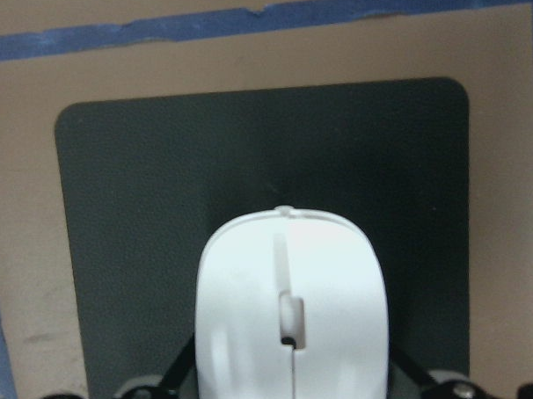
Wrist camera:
**Relative to the claw's center line in the wrist camera, how far up or down is the mouse in inches? Return JSON. Use signs: + is down.**
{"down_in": -1.1}

